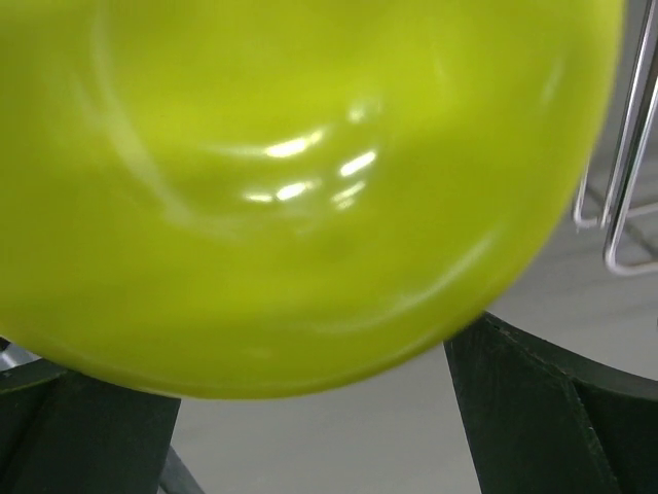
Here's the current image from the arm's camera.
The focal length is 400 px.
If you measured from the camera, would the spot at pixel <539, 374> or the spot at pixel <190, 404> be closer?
The spot at pixel <539, 374>
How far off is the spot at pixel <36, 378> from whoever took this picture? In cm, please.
7.6 cm
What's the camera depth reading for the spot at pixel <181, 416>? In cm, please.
23.0 cm
